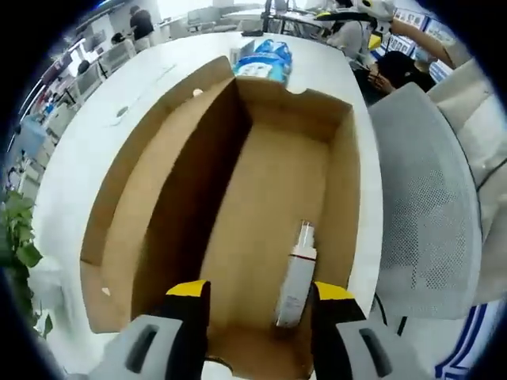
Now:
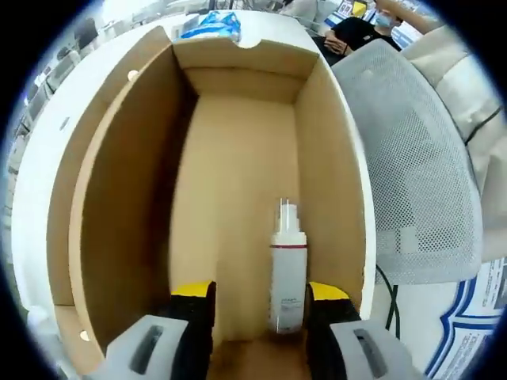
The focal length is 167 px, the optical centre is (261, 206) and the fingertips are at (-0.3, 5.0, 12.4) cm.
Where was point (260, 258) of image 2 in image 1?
[279, 264]
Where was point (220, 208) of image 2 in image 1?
[256, 220]
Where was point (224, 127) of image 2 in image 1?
[270, 155]
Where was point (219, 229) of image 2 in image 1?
[252, 236]
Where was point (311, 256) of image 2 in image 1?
[317, 269]
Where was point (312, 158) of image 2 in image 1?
[334, 192]
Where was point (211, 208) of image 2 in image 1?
[249, 219]
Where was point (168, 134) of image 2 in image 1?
[223, 152]
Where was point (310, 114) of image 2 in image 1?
[338, 155]
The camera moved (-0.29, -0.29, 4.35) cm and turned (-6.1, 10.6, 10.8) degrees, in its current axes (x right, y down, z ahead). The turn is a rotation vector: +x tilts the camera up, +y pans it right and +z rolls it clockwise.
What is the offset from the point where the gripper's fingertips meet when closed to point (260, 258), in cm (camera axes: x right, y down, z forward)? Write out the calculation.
Match in image 1: (279, 264)
Lens distortion: small
Without the rotation = (279, 264) rotated by (6.1, -10.6, -10.8) degrees = (257, 243)
Disparity in y = 243 - 258 = -15 px
Pixels from centre = 243 - 206 = 37 px
Depth = (focal length · move down - pixels from centre · move ahead) / disparity = (167 · (-0.29) - 37 · 4.35) / (-15) = (-48.43 - 160.95) / (-15) = -209.38 / (-15) = 14.0 cm
Right of the camera ≈ -0.1 cm
Down from the camera ≈ 4.5 cm
Offset = (right, down, depth) - fingertips = (-0.1, 4.5, 14.0) - (-0.3, 5.0, 12.4) = (0.2, -0.5, 1.6) cm
Between the fingers? maybe
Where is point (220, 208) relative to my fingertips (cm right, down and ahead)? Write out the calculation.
Match in image 1: (256, 220)
Lens distortion: small
Without the rotation = (256, 220) rotated by (6.1, -10.6, -10.8) degrees = (226, 206)
Disparity in x = 226 - 220 = 6 px, too small to triangulate
Depth by eye ≈ 14.9 cm
Right of the camera = (x - centre x) · depth / focal length = (220 - 261) · 14.9 / 167 = -3.7 cm
Down from the camera = (y - centre y) · depth / focal length = (208 - 206) · 14.9 / 167 = 0.2 cm
Offset = (right, down, depth) - fingertips = (-3.7, 0.2, 14.9) - (-0.3, 5.0, 12.4) = (-3.4, -4.8, 2.5) cm
Between the fingers? no
